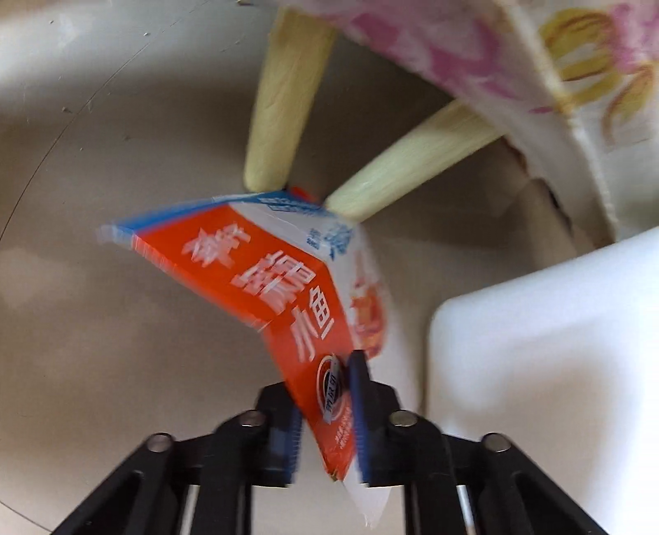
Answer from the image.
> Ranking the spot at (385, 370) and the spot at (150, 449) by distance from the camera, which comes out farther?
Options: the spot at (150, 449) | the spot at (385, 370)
the spot at (385, 370)
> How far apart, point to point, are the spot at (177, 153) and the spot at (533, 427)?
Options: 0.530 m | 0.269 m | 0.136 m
0.269 m
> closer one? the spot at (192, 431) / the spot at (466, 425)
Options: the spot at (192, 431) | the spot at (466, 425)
the spot at (192, 431)
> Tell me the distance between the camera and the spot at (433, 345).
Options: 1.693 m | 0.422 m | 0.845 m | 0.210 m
0.210 m
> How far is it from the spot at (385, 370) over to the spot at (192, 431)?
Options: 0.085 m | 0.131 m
0.131 m
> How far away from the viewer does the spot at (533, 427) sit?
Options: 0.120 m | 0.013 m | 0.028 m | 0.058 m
0.120 m
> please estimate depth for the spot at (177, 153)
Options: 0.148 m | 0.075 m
0.148 m
